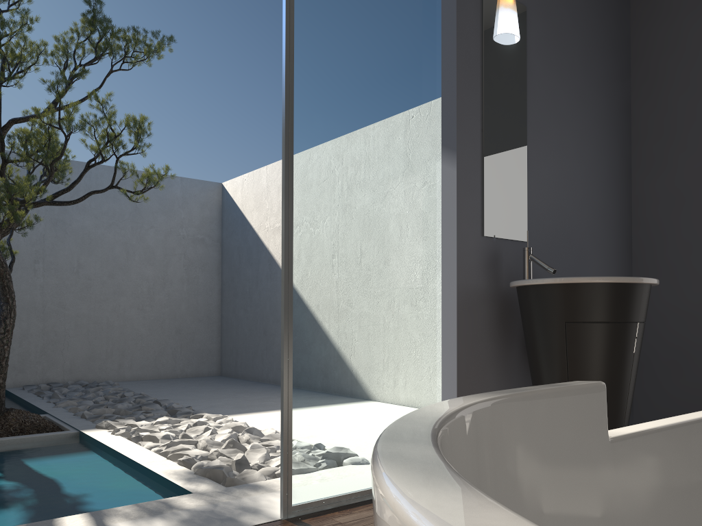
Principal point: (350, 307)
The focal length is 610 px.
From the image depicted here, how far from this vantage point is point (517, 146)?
126 inches

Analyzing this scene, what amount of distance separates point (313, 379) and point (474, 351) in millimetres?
888

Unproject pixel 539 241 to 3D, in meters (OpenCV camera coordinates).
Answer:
(1.03, -0.36, 3.31)

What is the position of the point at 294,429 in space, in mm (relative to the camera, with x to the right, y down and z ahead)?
(-230, 496, 2461)

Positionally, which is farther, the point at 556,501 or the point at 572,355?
the point at 572,355

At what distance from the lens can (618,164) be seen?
3.84 meters

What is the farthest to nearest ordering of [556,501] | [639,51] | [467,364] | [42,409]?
[42,409] → [639,51] → [467,364] → [556,501]

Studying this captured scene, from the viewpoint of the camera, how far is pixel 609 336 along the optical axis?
2.56 m

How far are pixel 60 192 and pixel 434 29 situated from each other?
2.65 meters

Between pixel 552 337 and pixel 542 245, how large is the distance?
85 centimetres

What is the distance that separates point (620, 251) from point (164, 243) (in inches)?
238

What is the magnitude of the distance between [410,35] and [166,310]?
6.09 m

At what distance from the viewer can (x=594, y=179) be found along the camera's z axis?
367 centimetres

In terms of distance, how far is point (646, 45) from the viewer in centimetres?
388

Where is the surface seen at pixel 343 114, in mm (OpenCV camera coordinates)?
(-34, -841, 2640)

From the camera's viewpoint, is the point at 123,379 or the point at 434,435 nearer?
the point at 434,435

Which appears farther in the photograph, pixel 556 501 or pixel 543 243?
pixel 543 243

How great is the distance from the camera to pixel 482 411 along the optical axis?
23.0 inches

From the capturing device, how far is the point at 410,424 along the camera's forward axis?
18.0 inches

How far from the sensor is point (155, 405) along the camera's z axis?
5.34 m

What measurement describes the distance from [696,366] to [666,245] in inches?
29.8

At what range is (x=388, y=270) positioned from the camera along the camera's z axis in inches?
110

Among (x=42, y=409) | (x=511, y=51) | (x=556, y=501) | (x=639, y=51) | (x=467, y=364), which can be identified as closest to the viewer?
(x=556, y=501)
